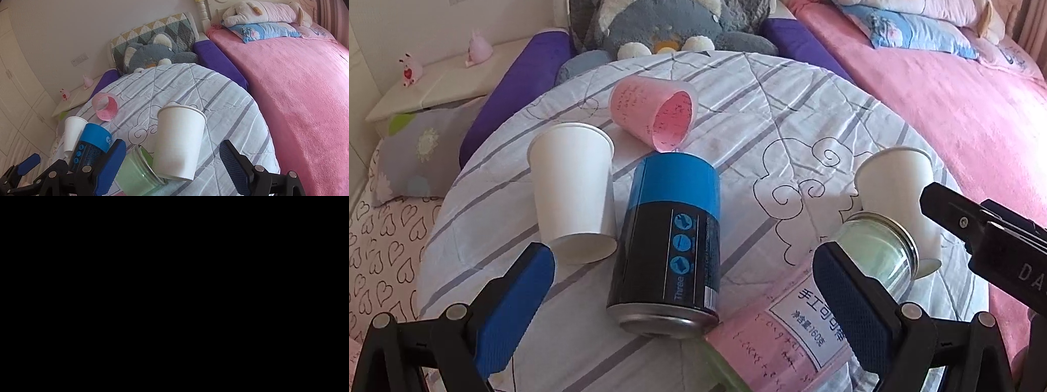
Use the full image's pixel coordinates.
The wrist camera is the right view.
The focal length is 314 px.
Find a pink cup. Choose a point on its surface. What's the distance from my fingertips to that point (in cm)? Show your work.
Where the fingertips would meet: pixel (680, 236), depth ≈ 13.1 cm
Pink cup: pixel (655, 118), depth ≈ 27.1 cm
Ahead = object depth - fingertip depth = 27.1 - 13.1 = 14.0 cm
Right of the fingertips ≈ -2.2 cm
Down from the fingertips ≈ -6.7 cm
Total distance = sqrt(ahead^2 + right^2 + down^2) = sqrt(14.0^2 + (-2.2)^2 + (-6.7)^2) = 15.7 cm
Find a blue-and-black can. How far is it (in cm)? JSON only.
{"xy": [671, 242], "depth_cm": 16.3}
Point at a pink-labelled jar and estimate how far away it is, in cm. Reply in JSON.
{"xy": [795, 334], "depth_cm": 11.9}
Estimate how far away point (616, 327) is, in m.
0.179
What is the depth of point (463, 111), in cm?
81.7
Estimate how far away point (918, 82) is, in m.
0.641
